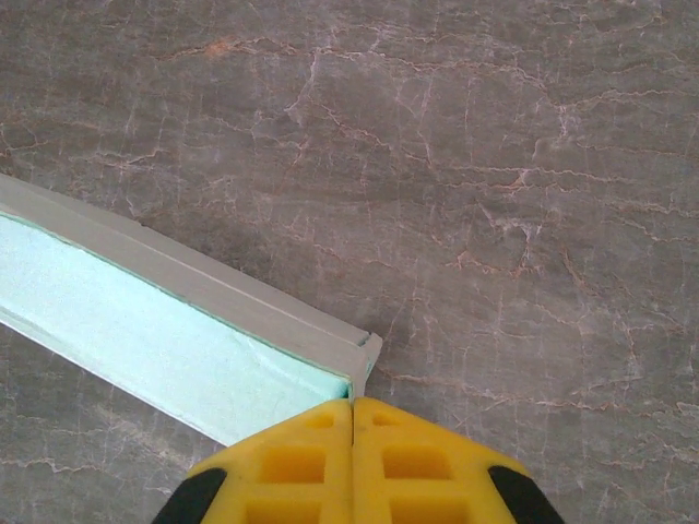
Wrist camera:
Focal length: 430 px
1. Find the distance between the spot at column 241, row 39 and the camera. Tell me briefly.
260 mm.
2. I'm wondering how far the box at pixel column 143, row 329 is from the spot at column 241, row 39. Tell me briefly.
Straight line: 205 mm.
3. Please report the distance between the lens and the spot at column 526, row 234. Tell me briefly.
Depth: 229 mm.
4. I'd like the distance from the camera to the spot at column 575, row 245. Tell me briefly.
Close to 227 mm.
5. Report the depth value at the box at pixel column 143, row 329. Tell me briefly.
Approximately 126 mm.
